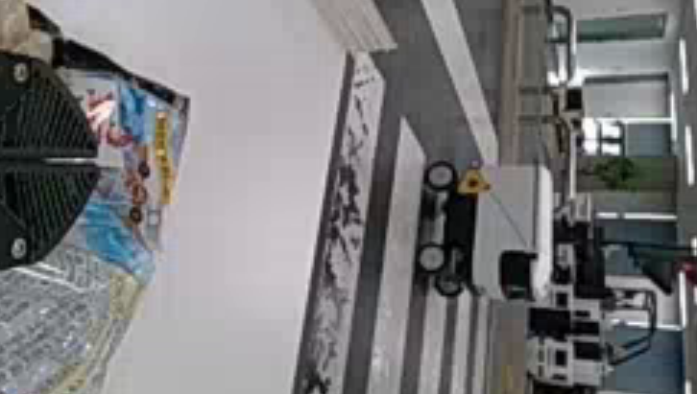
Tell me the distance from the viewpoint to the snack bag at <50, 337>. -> The camera is 20 centimeters from the snack bag at <50, 337>.
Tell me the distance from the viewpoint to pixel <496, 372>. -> The camera is 648 centimeters from pixel <496, 372>.
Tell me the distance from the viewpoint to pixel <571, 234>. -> The camera is 867 centimeters from pixel <571, 234>.
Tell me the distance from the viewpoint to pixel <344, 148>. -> The camera is 265 centimeters from pixel <344, 148>.
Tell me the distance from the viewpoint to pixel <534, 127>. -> The camera is 781 centimeters from pixel <534, 127>.
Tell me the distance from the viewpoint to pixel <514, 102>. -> The camera is 698 centimeters from pixel <514, 102>.
